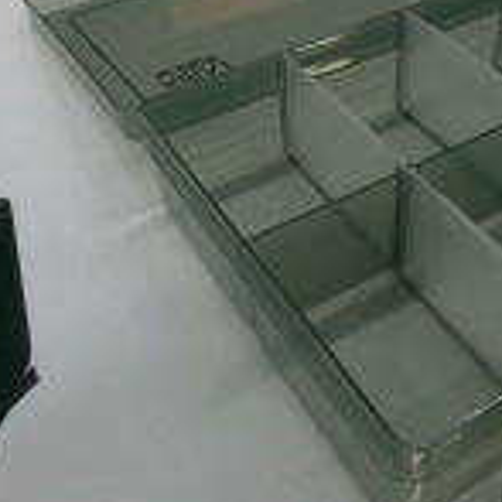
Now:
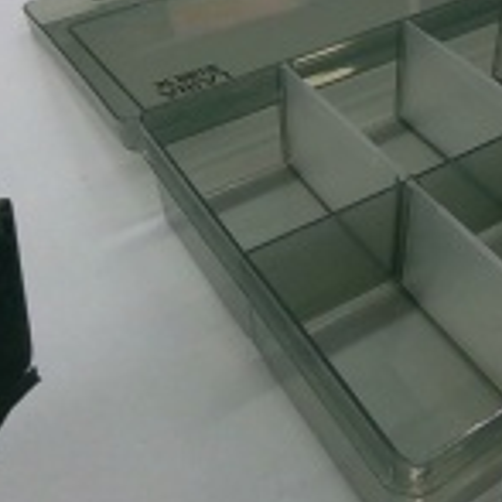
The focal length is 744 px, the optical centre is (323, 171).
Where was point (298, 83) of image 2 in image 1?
[299, 73]
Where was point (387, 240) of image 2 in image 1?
[388, 229]
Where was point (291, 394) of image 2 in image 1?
[292, 382]
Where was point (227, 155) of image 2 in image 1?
[227, 145]
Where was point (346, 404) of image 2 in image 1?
[347, 391]
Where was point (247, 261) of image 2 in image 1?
[248, 250]
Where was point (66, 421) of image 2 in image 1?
[67, 409]
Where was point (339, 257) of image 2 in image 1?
[340, 246]
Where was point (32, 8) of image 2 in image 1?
out of view
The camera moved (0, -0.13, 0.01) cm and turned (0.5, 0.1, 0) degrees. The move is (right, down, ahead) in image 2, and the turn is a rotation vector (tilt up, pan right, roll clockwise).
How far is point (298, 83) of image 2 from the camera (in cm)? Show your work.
In image 1: (299, 73)
Lens distortion: small
Corrected for the turn = (299, 73) rotated by (-0.5, -0.1, 0) degrees = (298, 80)
Parallax in y = 80 − 83 = -3 px, too small to triangulate
Estimated depth ≈ 22.6 cm
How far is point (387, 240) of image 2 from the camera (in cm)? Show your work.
In image 1: (388, 229)
Lens distortion: small
Corrected for the turn = (388, 229) rotated by (-0.5, -0.1, 0) degrees = (387, 236)
Parallax in y = 236 − 240 = -4 px, too small to triangulate
Estimated depth ≈ 20.5 cm
